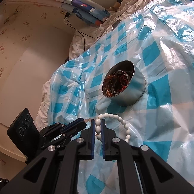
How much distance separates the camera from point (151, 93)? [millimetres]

148 millimetres

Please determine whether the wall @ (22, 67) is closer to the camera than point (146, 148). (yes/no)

no

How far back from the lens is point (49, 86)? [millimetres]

466 millimetres

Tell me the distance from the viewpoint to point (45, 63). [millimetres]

821 millimetres

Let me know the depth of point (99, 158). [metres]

0.184 metres

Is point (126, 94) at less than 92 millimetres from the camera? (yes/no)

no

